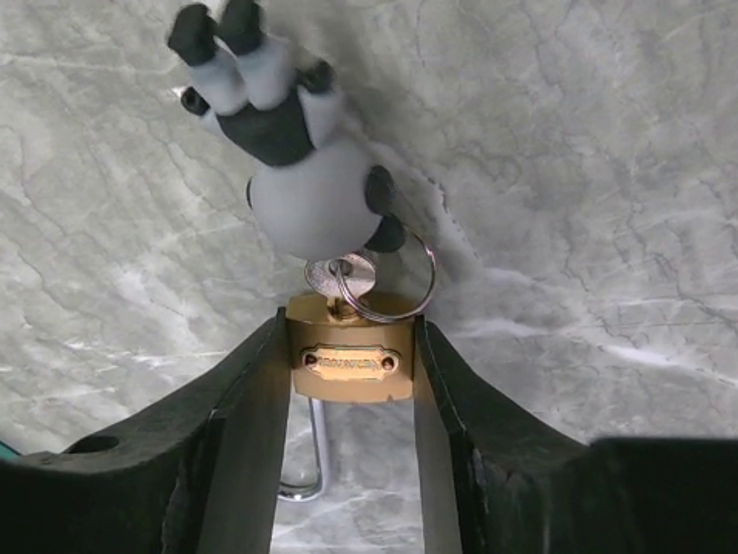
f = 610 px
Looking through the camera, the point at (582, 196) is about 5.3 in away.
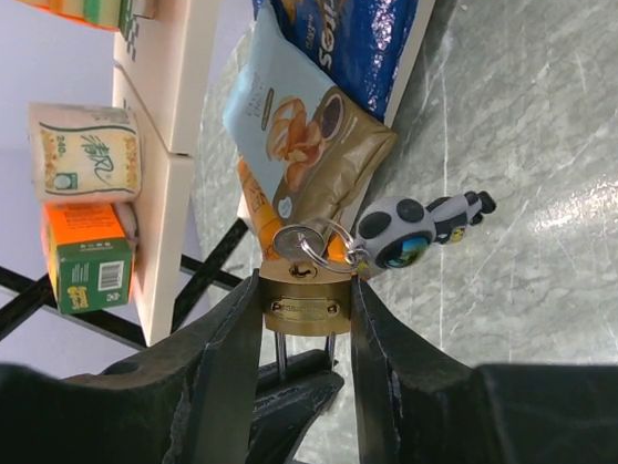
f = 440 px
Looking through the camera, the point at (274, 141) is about 21.3 in away.
